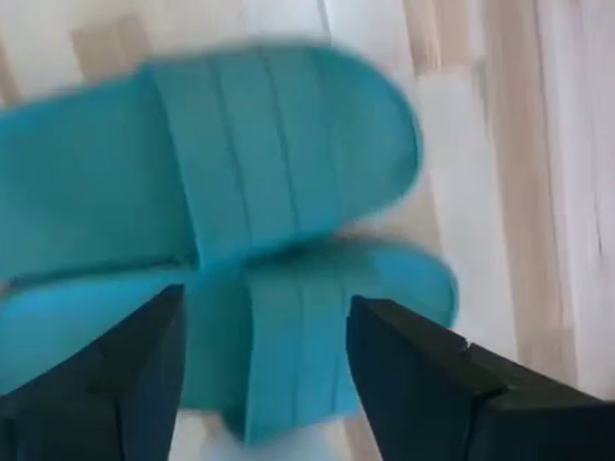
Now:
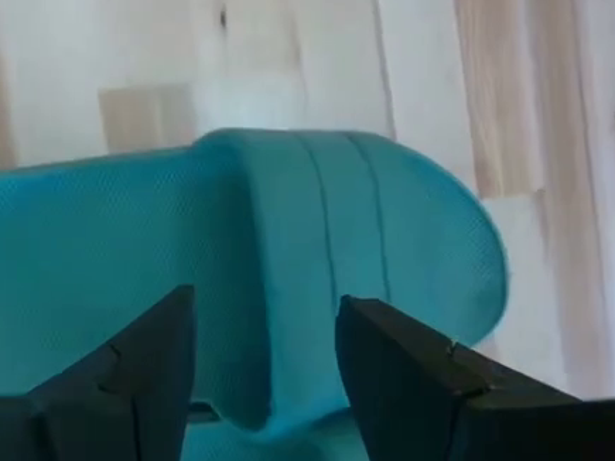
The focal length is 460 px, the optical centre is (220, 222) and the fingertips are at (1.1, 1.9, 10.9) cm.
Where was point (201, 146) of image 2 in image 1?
[137, 77]
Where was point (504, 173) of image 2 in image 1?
[441, 48]
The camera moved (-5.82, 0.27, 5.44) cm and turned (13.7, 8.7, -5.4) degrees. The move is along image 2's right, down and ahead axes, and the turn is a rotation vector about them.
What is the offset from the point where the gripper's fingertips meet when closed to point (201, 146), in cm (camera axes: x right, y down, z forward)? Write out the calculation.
Same point in image 1: (137, 77)
Lens distortion: small
With the camera's turn undone = (137, 77) rotated by (-13.7, -8.7, 5.4) degrees = (77, 178)
Shift in x = 77 - 201 = -124 px
Pixels from centre = 77 - 220 = -143 px
Depth = (focal length · move right - pixels from centre · move ahead) / shift = (460 · (-5.82) - (-143) · 5.44) / (-124) = (-2677.2 - (-777.92)) / (-124) = -1899.28 / (-124) = 15.3 cm
Right of the camera = (x - centre x) · depth / focal length = (201 - 220) · 15.3 / 460 = -0.6 cm
Down from the camera = (y - centre y) · depth / focal length = (146 - 222) · 15.3 / 460 = -2.5 cm
From the fingertips = (right, down, depth) - fingertips = (-0.6, -2.5, 15.3) - (1.1, 1.9, 10.9) = (-1.7, -4.4, 4.4) cm
Is that point where the fingertips would close? no
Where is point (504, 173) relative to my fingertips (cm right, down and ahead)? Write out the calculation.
Same point in image 1: (441, 48)
Lens distortion: small
With the camera's turn undone = (441, 48) rotated by (-13.7, -8.7, 5.4) degrees = (360, 187)
Shift in x = 360 - 504 = -144 px
Pixels from centre = 360 - 220 = 140 px
Depth = (focal length · move right - pixels from centre · move ahead) / shift = (460 · (-5.82) - 140 · 5.44) / (-144) = (-2677.2 - 761.6) / (-144) = -3438.8 / (-144) = 23.9 cm
Right of the camera ≈ 14.9 cm
Down from the camera ≈ -2.6 cm
From the fingertips = (right, down, depth) - fingertips = (14.9, -2.6, 23.9) - (1.1, 1.9, 10.9) = (13.8, -4.5, 13.0) cm
Is that point where the fingertips would close? no
